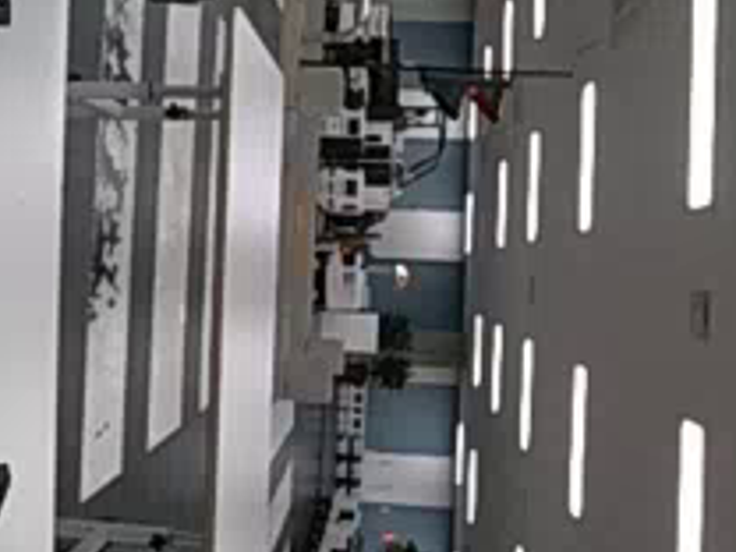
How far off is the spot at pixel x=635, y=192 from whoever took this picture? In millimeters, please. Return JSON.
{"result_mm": 5576}
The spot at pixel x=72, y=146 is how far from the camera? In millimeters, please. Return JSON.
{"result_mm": 2350}
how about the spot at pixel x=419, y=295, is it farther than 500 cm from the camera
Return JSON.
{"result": true}
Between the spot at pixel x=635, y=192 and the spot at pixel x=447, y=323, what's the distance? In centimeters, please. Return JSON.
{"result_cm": 673.3}
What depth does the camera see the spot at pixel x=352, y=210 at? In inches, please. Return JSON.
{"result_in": 386.7}
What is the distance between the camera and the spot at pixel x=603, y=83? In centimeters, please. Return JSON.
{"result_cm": 640.5}
